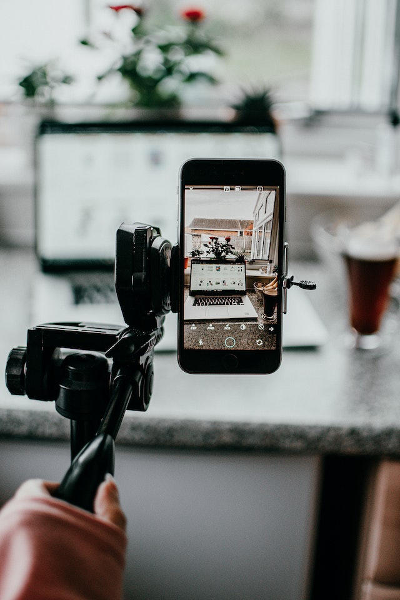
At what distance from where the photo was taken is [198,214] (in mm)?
390

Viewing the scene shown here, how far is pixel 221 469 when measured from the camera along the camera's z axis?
2.11 ft

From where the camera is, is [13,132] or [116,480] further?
[13,132]

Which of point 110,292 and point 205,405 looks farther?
point 110,292

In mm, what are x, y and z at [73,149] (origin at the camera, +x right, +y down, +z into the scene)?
(-226, -269, 969)

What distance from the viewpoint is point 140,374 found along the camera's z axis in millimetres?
377

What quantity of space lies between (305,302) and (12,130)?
0.71 metres

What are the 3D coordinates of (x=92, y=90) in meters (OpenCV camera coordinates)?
(-0.22, -0.42, 1.10)

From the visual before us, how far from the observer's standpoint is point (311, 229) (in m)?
1.20

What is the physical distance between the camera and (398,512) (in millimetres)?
653

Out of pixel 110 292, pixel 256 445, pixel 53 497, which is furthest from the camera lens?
pixel 110 292

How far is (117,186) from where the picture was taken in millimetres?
991

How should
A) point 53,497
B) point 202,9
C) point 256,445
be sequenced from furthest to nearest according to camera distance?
point 202,9
point 256,445
point 53,497

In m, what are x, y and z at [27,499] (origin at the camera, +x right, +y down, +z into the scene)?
(-0.08, 0.09, 0.25)

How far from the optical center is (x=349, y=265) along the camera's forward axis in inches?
31.6

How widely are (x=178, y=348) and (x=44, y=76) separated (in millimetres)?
843

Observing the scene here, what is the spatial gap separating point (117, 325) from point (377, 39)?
1.18 meters

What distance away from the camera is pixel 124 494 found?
2.15ft

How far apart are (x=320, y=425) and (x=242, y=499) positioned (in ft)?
0.46

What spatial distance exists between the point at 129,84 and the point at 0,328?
582 millimetres

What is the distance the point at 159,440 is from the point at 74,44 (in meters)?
0.87

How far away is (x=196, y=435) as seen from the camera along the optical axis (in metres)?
0.61

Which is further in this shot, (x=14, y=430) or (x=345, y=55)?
(x=345, y=55)
